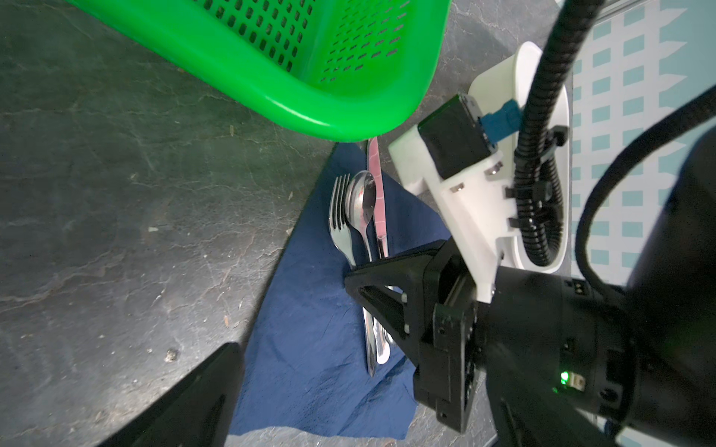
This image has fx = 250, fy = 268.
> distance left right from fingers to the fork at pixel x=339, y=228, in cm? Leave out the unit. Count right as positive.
-1.6
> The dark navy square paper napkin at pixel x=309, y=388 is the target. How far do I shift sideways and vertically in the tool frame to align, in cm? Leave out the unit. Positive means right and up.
(-3.9, -10.7)
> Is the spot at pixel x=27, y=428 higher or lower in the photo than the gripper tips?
lower
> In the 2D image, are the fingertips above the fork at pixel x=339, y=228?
no
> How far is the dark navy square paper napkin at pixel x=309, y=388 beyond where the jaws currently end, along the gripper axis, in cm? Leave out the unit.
5.4
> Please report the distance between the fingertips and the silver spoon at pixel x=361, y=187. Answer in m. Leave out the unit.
0.134
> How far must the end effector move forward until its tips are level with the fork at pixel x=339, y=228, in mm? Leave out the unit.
117
